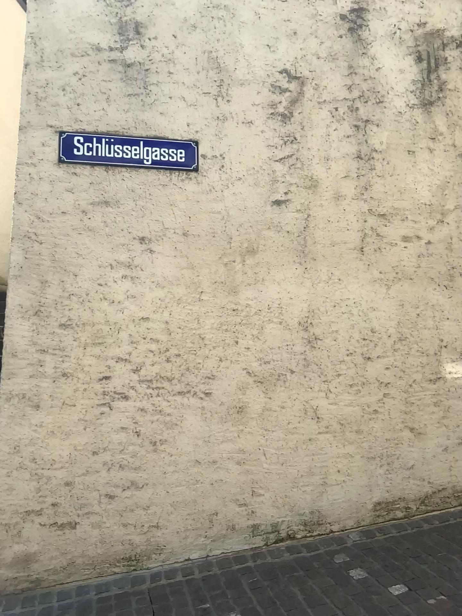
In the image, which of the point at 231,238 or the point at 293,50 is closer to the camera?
the point at 231,238

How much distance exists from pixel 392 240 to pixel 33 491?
286 centimetres

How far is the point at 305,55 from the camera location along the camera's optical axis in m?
3.75

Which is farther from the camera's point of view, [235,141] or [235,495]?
[235,141]

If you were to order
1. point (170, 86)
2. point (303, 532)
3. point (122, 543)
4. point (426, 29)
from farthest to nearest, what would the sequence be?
point (426, 29)
point (170, 86)
point (303, 532)
point (122, 543)

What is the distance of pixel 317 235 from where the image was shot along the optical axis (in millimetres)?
3568

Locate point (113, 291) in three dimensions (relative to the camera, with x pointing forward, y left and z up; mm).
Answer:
(3244, 750, 95)

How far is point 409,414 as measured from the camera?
354cm

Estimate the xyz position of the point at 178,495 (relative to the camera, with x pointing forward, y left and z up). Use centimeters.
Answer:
(315, 33, -116)

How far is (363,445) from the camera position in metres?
3.44

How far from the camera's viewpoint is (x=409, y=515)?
342 centimetres

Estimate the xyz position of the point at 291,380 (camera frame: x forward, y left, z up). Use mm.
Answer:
(3395, -391, -488)

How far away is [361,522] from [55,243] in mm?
2664

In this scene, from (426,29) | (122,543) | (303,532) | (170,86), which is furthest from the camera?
(426,29)

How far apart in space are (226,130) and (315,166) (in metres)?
0.67

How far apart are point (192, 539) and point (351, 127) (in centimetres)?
299

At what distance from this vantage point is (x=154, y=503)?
311 cm

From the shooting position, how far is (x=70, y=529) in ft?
9.82

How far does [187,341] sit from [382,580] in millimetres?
1727

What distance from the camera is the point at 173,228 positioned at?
11.1ft

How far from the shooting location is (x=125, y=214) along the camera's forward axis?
10.9 ft

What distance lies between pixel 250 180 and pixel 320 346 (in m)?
1.23
